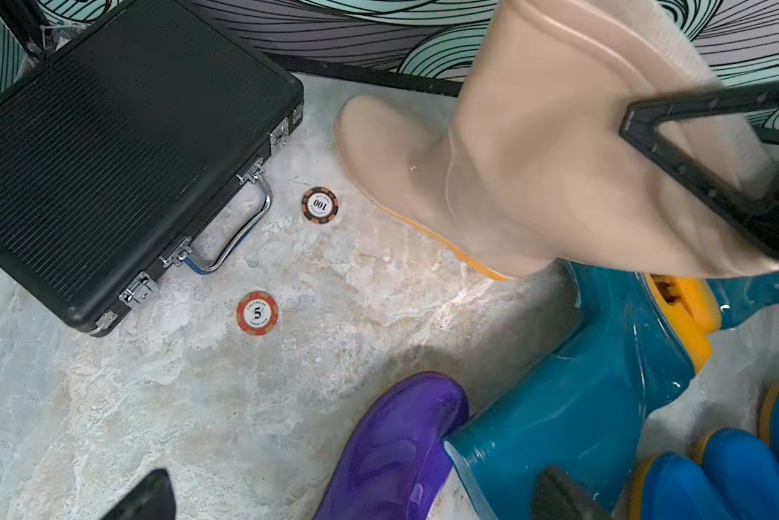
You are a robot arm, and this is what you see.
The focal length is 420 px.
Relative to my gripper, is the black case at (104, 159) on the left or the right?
Hmm, left.
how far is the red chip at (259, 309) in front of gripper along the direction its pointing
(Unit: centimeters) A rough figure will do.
28 cm.
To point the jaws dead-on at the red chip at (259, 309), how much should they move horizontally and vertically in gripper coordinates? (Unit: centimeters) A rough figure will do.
It's 9 cm to the left and 16 cm down in the gripper's frame.
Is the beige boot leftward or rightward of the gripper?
Pretty sure it's right.
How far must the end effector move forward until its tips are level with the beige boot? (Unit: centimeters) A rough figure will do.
About 16 cm.
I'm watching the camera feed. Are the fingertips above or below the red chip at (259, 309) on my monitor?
The fingertips appear below the red chip at (259, 309) in the shot.
